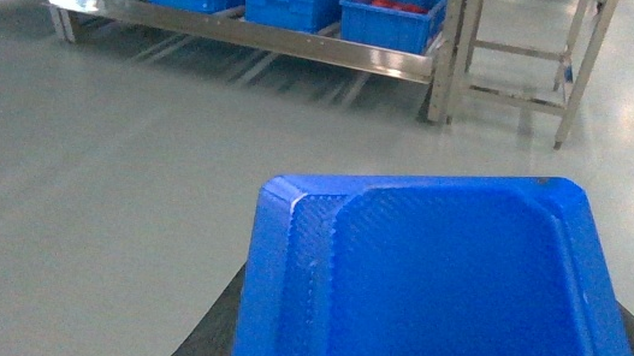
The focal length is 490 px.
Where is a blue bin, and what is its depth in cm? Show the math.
Pixel: (427, 296)
Edge pixels: (242, 295), (615, 295)
Size in pixels = 615 − 242 = 373 px
Real size ≈ 4.9 cm
Distance = focal length × real size ÷ size in pixels = 490 × 4.9 ÷ 373 = 6.4 cm
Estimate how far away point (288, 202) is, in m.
0.067
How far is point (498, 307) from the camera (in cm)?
6.4
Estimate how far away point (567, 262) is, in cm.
6.5
